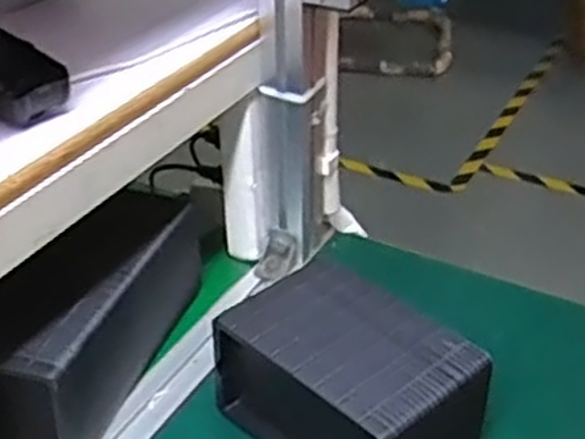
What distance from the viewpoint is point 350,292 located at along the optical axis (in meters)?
0.617

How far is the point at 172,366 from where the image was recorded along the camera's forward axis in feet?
2.298

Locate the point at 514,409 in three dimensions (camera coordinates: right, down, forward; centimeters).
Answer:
(17.4, 14.8, 66.7)

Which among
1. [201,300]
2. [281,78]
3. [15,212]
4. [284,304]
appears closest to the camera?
[15,212]

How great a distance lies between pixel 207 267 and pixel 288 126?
157mm

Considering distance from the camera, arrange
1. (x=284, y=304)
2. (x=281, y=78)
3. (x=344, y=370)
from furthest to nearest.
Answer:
(x=281, y=78) → (x=284, y=304) → (x=344, y=370)

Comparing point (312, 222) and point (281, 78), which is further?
point (312, 222)

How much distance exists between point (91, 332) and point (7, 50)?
0.190m

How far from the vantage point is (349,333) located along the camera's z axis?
0.583 m

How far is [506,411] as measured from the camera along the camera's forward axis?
65.6 cm

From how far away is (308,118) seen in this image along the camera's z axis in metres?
0.724

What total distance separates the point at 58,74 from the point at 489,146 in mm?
1994

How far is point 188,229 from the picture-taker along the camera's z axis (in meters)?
0.736

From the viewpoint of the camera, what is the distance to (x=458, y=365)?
1.822ft

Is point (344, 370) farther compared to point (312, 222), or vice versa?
point (312, 222)

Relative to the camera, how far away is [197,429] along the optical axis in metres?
0.625

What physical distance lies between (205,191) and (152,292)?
0.145 m

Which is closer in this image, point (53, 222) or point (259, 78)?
point (53, 222)

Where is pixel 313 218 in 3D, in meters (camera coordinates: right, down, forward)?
(0.020, 0.000, 0.795)

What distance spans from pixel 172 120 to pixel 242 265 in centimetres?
20.9

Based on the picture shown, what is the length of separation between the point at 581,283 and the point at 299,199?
1.493m

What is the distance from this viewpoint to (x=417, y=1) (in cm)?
265.3

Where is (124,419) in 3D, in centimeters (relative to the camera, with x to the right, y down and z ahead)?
(-12.8, 15.2, 65.2)
